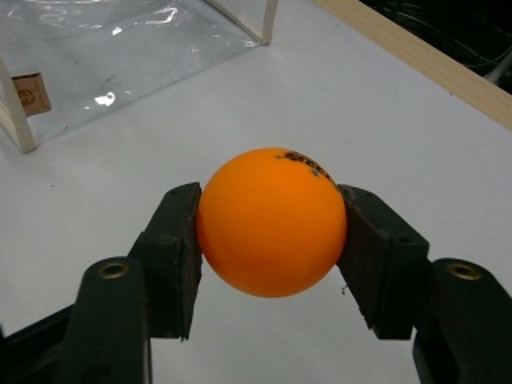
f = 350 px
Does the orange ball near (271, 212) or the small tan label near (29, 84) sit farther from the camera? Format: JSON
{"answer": "small tan label"}

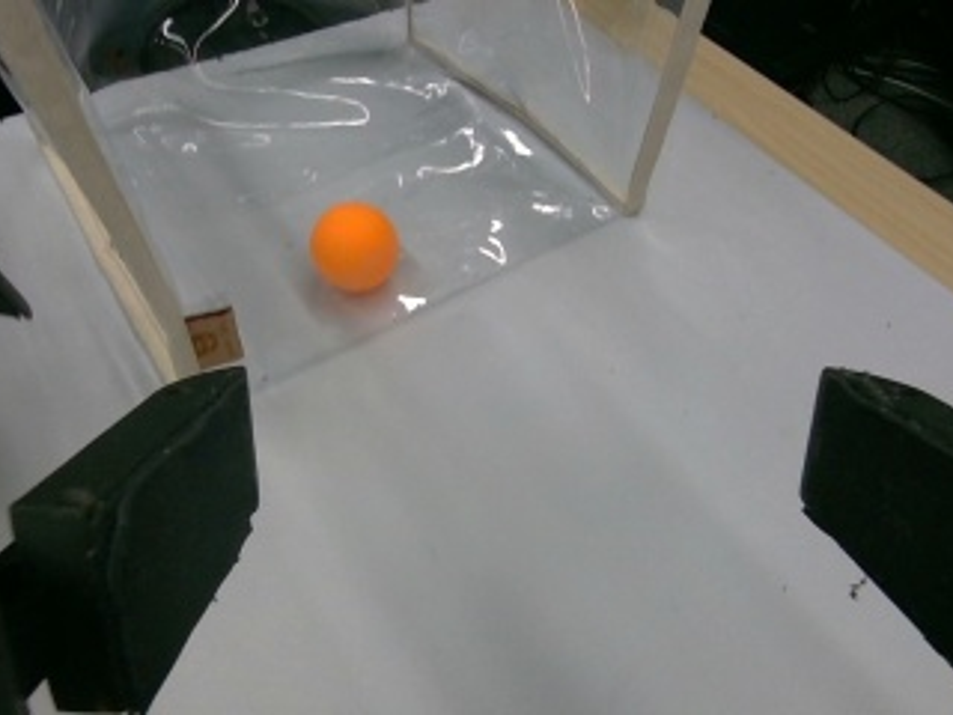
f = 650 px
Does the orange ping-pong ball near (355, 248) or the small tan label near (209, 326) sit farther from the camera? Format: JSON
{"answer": "orange ping-pong ball"}

